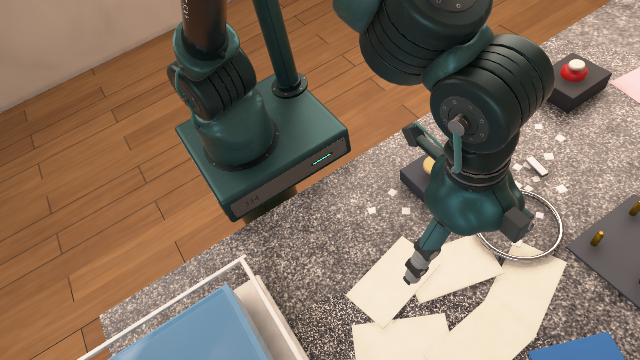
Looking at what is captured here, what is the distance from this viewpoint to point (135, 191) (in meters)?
2.027

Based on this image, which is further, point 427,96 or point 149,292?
point 427,96

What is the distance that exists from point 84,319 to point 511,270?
1586mm

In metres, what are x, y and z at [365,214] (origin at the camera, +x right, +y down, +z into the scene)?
(0.092, 0.070, 0.884)

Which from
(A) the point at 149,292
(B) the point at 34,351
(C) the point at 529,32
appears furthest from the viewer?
(C) the point at 529,32

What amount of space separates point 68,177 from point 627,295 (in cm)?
227.6

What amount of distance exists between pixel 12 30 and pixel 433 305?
265.1 centimetres

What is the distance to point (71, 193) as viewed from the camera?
2.086 meters

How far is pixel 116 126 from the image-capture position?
91.62 inches

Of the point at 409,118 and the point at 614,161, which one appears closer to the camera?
the point at 614,161

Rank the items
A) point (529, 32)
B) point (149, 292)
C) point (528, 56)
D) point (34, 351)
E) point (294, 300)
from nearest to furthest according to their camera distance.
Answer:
1. point (528, 56)
2. point (294, 300)
3. point (149, 292)
4. point (34, 351)
5. point (529, 32)

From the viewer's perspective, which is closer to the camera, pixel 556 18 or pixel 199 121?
pixel 199 121

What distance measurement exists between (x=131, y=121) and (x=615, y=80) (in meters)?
2.153

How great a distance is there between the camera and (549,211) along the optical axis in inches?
32.36

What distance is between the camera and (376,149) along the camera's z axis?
0.980 meters

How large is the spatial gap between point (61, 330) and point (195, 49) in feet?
4.818

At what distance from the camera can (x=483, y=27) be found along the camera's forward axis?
33.6cm

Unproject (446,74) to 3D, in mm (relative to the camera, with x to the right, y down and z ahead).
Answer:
(97, -81, 335)

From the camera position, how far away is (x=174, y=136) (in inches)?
86.88

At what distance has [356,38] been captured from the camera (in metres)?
2.443

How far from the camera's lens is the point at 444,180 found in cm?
44.3

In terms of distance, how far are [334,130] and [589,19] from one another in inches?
29.56

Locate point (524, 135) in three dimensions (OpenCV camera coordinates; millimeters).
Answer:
(440, -96, 937)
